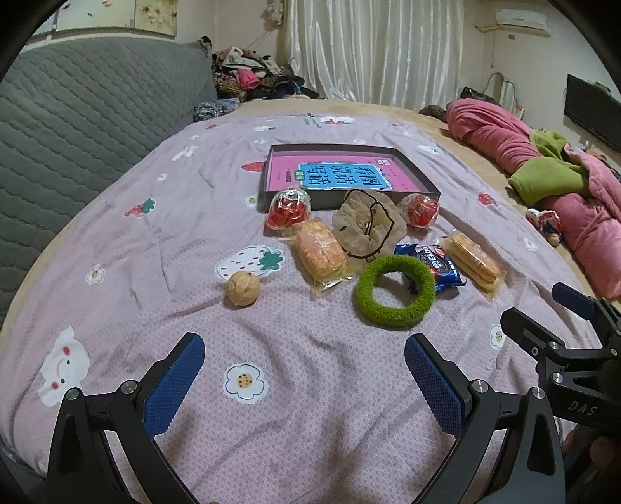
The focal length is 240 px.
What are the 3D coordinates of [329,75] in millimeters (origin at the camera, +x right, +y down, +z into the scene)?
(238, -1991, 1916)

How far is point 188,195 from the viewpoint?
1.258 ft

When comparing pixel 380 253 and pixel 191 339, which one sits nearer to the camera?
pixel 191 339

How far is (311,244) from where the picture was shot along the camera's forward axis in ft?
0.85

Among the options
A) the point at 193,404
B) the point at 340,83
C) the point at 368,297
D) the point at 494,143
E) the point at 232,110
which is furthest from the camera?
the point at 340,83

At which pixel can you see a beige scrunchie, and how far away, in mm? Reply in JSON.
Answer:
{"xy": [369, 224], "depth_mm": 281}

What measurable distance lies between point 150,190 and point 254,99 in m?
1.60

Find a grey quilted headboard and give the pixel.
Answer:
(85, 108)

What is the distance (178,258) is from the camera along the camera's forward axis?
0.27 metres

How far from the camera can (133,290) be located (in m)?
0.23

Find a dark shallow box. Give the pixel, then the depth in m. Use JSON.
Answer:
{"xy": [425, 185], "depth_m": 0.412}

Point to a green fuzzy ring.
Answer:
(396, 291)

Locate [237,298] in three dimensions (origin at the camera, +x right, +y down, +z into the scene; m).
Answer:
(-0.067, 0.032, 0.224)

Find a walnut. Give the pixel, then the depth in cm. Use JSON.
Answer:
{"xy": [243, 289], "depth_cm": 22.4}

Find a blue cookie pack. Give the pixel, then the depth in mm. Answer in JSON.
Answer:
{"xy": [438, 265], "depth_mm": 235}

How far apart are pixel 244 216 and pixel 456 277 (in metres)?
0.29

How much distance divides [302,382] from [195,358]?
0.10 m

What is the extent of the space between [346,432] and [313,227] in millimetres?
215

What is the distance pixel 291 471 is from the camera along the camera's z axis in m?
0.12

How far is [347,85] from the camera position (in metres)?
2.02

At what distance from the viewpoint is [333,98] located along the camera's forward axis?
2.07m

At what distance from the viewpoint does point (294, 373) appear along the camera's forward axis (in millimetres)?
177

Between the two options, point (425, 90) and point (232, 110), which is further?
point (425, 90)
